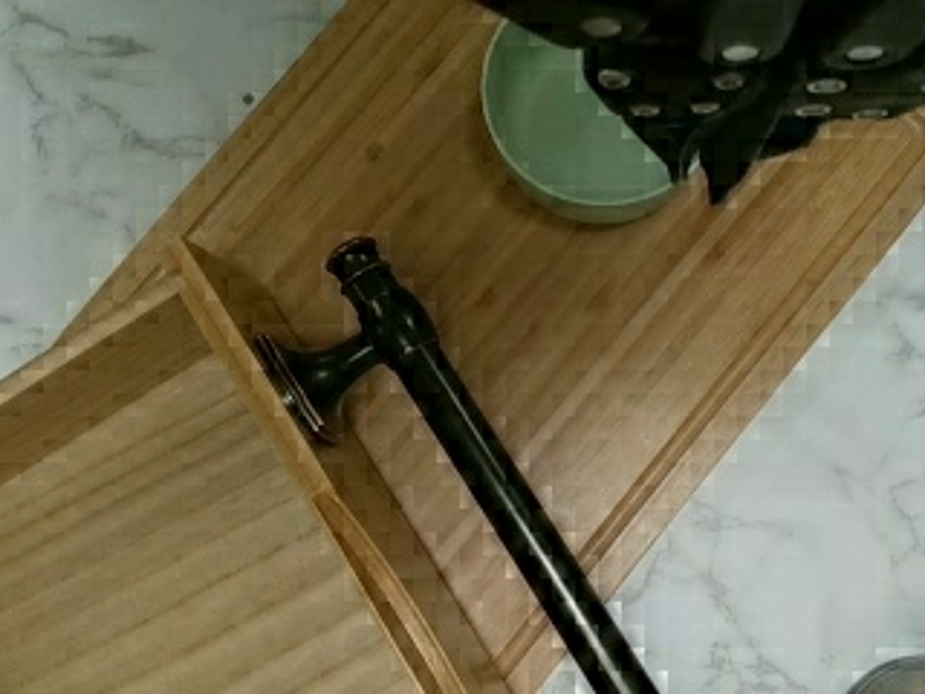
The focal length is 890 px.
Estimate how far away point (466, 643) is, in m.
0.406
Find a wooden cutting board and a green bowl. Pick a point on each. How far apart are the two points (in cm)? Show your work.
Wooden cutting board: pixel (631, 331), depth ~ 44.3 cm
Green bowl: pixel (588, 169), depth ~ 45.2 cm
Offset across the image ~ 8.5 cm
Depth offset = 45.2 - 44.3 = 0.9 cm
Straight-line distance = sqrt(offset across the image**2 + depth offset**2) = sqrt(8.5**2 + 0.9**2) = 8.5 cm
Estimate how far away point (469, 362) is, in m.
0.446
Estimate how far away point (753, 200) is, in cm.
44.9
